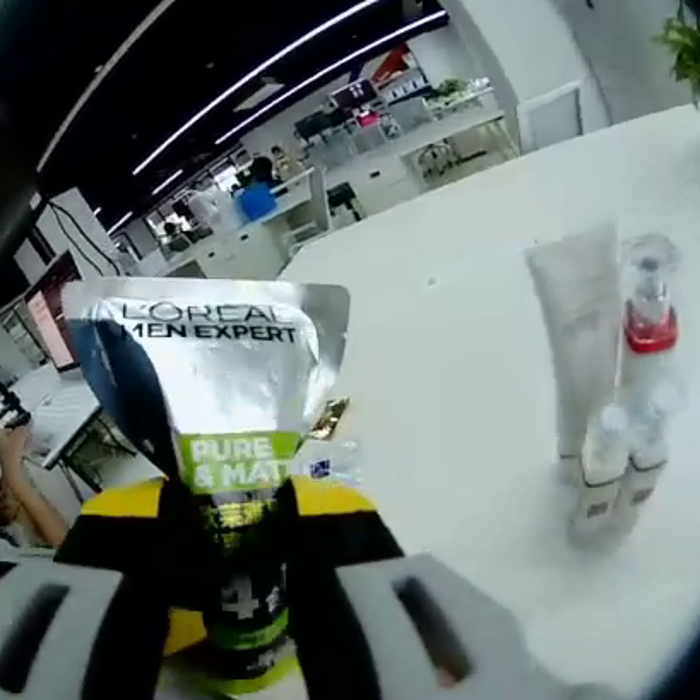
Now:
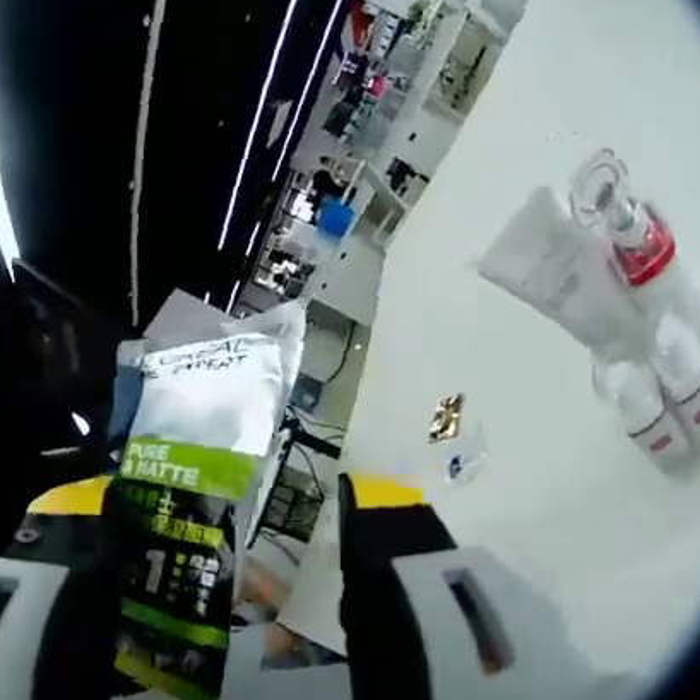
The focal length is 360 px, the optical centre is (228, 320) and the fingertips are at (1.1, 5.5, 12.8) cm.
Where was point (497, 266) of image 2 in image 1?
[547, 260]
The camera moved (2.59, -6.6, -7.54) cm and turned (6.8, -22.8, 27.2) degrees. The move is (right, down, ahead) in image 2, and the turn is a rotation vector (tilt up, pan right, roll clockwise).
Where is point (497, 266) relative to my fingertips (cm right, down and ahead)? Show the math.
Same point in image 1: (547, 260)
Lens distortion: too large to triangulate
Depth: about 13.8 cm
Right of the camera: about 13.1 cm
Down from the camera: about -2.7 cm
Offset = (right, down, depth) - fingertips = (13.1, -2.7, 13.8) - (1.1, 5.5, 12.8) = (12.0, -8.2, 1.0) cm
Between the fingers? no
